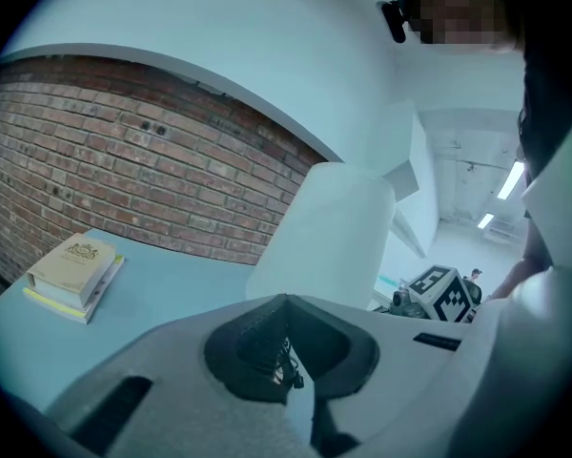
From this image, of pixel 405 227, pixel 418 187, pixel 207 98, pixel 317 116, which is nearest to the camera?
pixel 207 98

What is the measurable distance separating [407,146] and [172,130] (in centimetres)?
119.7

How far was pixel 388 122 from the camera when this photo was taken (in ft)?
2.409

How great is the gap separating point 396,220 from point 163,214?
2.028m

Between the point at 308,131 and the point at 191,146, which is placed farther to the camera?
the point at 308,131

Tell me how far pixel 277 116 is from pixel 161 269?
71.9cm

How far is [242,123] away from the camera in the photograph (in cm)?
51.6

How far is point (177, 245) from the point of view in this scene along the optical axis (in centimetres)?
52.6

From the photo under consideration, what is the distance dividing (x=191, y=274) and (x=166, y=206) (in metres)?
0.284

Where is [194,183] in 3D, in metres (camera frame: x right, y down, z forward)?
(-0.363, -0.179, 0.501)

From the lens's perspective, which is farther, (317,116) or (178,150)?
(317,116)

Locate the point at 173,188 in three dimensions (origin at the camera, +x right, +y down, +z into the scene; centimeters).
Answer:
(-44.0, -15.5, 46.3)

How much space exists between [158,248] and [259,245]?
1.525ft

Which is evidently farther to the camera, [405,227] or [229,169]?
[405,227]

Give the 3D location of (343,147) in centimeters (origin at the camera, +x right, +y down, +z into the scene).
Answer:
(29.7, -41.8, 64.7)

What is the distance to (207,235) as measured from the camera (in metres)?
0.581

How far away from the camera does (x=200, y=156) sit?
0.483m

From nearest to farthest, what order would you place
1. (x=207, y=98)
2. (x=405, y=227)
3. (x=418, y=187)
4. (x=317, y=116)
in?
(x=207, y=98)
(x=317, y=116)
(x=418, y=187)
(x=405, y=227)

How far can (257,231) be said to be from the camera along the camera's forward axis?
699 mm

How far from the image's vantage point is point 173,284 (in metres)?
0.362

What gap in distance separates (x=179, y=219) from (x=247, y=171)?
35.3cm

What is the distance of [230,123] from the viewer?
49.3 centimetres

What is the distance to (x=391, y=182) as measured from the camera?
81.1cm
